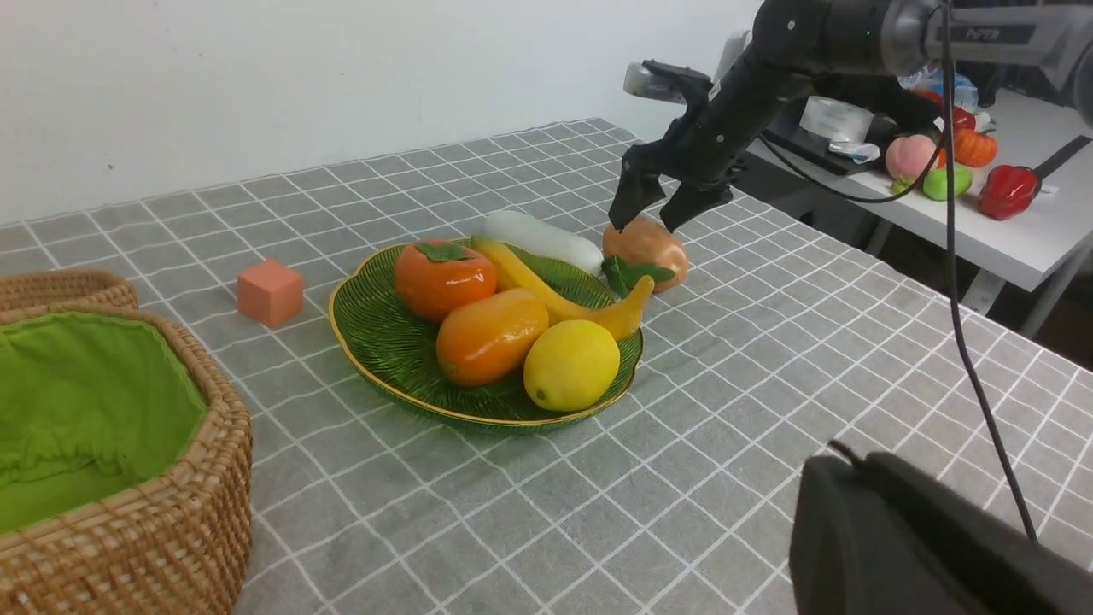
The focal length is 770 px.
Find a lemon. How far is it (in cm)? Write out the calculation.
Position in the image: (570, 366)
Opposite edges: (534, 402), (607, 330)
Size in pixels = sqrt((607 - 534)^2 + (402 - 330)^2) = 103 px
Actual size: about 8.1 cm
Distance = focal length * actual size / size in pixels = 770 * 8.1 / 103 = 60.6 cm
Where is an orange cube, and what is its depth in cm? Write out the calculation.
Position in the image: (271, 284)
Opposite edges: (270, 260), (270, 326)
Size in pixels = 326 - 260 = 66 px
Actual size: about 5.7 cm
Distance = focal length * actual size / size in pixels = 770 * 5.7 / 66 = 66.5 cm
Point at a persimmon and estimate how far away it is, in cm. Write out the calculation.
Position in the image: (446, 276)
Opposite edges: (394, 281), (496, 281)
Size in pixels = 496 - 394 = 102 px
Actual size: about 8.7 cm
Distance = focal length * actual size / size in pixels = 770 * 8.7 / 102 = 65.7 cm
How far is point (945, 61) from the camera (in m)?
0.502
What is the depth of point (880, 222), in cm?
139.4
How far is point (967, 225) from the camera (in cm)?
123.9
